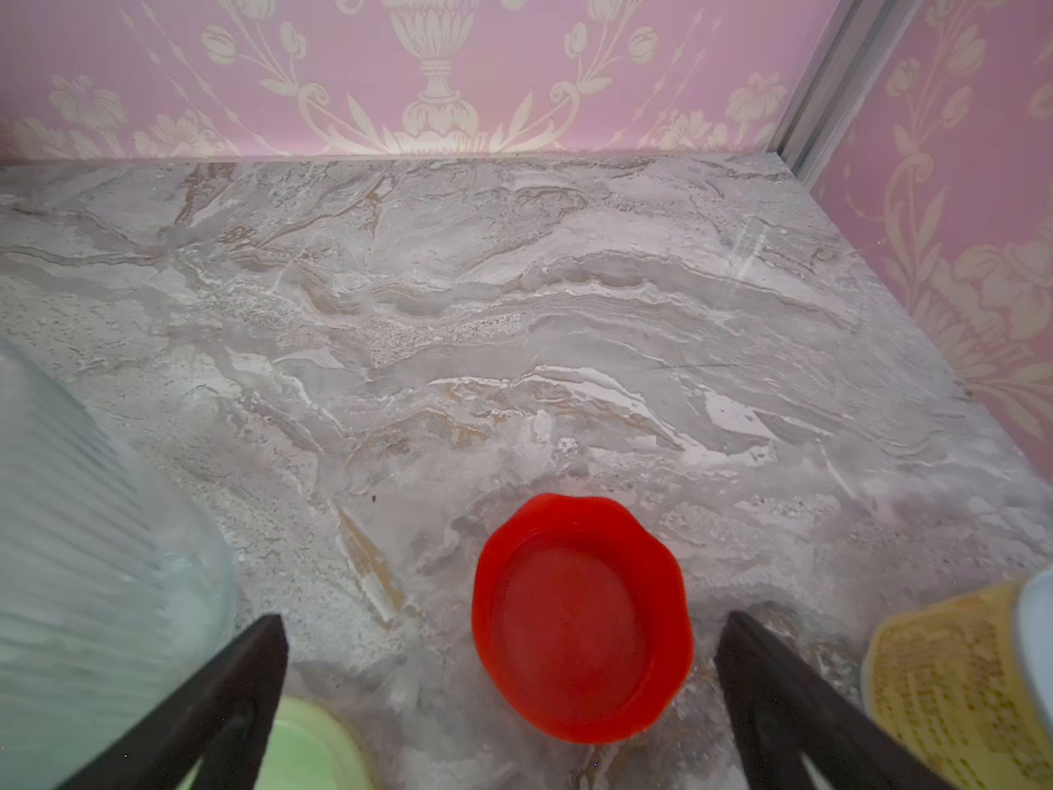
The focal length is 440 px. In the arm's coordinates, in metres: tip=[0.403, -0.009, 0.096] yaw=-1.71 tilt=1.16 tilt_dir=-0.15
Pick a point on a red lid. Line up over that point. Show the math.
Red lid: at (581, 607)
Going straight down, the gripper lands at: (494, 686)
Error right in the image ≈ 0.034 m
Error up in the image ≈ 0.027 m
Image right, in the arm's axes = (cos(yaw), sin(yaw)) = (cos(-1.71), sin(-1.71)) = (-0.139, -0.990)
Image up, in the arm's axes = (-sin(yaw), cos(yaw)) = (0.990, -0.139)
Move = error right * image right + error up * image up = 0.034 * (-0.139, -0.990) + 0.027 * (0.990, -0.139) = (0.022, -0.037) m
Target = tip + move = (0.403, -0.009) + (0.022, -0.037) = (0.425, -0.046) m
Length of the move = sqrt(0.022^2 + (-0.037)^2) = 0.043 m
Lined up to begin with (within 0.02 m)? 0.043 >= 0.02, so no
